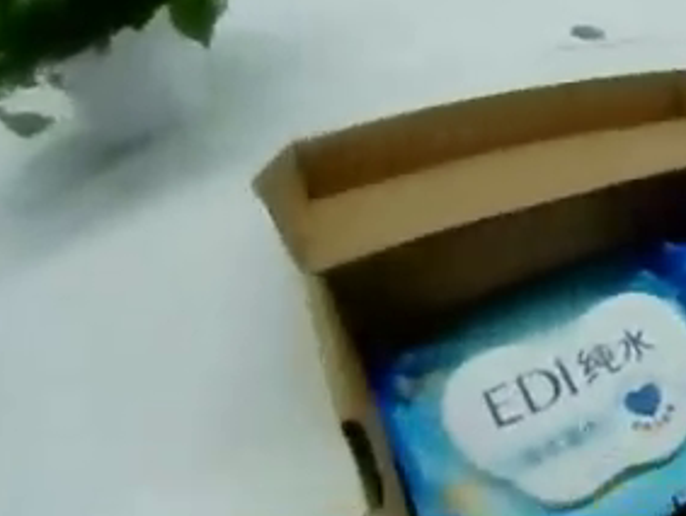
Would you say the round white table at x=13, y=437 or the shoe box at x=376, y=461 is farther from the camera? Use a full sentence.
Between the shoe box at x=376, y=461 and the round white table at x=13, y=437, the one that lies farther from the camera is the round white table.

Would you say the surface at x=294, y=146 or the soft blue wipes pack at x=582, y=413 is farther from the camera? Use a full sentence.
Between the soft blue wipes pack at x=582, y=413 and the surface at x=294, y=146, the one that lies farther from the camera is the surface at x=294, y=146.

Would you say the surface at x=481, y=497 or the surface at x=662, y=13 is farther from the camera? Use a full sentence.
Between the surface at x=662, y=13 and the surface at x=481, y=497, the one that lies farther from the camera is the surface at x=662, y=13.

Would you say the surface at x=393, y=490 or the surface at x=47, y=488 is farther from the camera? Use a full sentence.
Between the surface at x=47, y=488 and the surface at x=393, y=490, the one that lies farther from the camera is the surface at x=47, y=488.

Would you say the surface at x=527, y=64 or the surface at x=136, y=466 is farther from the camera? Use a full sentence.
Between the surface at x=136, y=466 and the surface at x=527, y=64, the one that lies farther from the camera is the surface at x=527, y=64.

